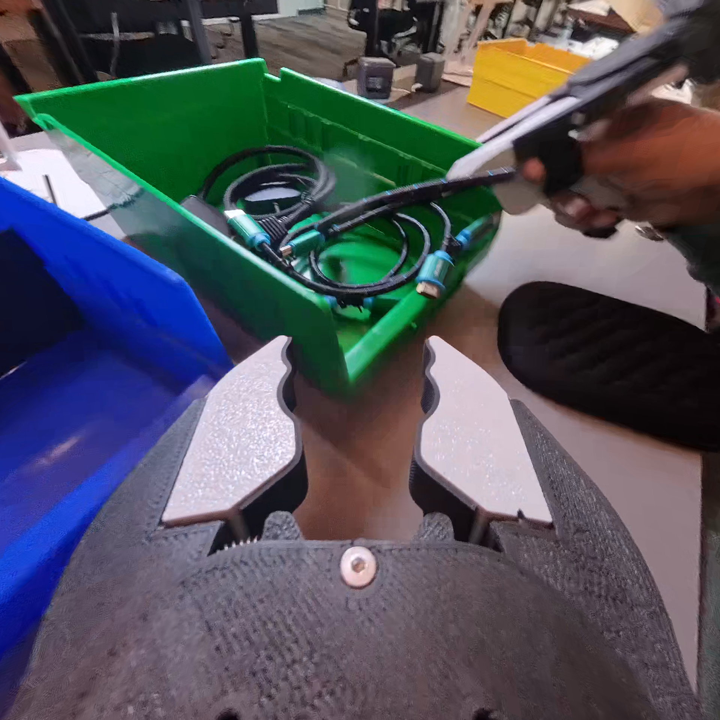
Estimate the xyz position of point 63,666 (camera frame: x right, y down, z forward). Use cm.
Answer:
(-4.2, 4.3, 4.2)

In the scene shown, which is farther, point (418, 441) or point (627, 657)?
point (418, 441)

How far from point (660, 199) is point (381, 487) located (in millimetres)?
277

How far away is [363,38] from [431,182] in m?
5.361

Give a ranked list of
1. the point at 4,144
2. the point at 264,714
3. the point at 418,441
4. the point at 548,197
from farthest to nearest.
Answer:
1. the point at 4,144
2. the point at 548,197
3. the point at 418,441
4. the point at 264,714

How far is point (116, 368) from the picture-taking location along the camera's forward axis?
0.207 metres

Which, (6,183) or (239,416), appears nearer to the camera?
(239,416)

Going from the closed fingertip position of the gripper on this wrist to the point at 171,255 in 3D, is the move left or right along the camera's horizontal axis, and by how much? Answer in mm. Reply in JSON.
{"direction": "left", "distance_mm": 134}

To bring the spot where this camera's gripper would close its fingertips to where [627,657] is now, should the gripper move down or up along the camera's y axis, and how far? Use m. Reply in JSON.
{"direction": "down", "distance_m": 0.052}

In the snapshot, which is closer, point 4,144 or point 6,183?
point 6,183

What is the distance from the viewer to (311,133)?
0.306 metres

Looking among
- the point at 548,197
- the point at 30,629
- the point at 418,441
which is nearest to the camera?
the point at 418,441

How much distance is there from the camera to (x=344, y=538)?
0.540 feet

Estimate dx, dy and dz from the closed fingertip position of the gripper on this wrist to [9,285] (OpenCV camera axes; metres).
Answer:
(-0.204, -0.034, 0.032)

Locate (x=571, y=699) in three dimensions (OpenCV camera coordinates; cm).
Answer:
(2.6, 4.2, 3.8)

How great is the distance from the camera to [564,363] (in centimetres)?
22.6

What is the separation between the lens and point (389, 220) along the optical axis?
27.1 cm

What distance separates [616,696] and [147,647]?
0.061 metres

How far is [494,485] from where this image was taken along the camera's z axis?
0.220 ft

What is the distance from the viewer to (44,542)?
10.8 cm

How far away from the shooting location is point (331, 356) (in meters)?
0.149

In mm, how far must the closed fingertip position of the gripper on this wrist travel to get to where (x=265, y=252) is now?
107

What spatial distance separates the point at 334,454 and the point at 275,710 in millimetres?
154

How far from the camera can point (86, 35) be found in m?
1.342

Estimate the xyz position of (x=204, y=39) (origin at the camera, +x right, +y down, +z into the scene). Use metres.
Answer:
(-0.272, -0.559, 0.527)

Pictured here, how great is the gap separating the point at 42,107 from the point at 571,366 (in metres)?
0.400

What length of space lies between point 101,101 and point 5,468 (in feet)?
0.820
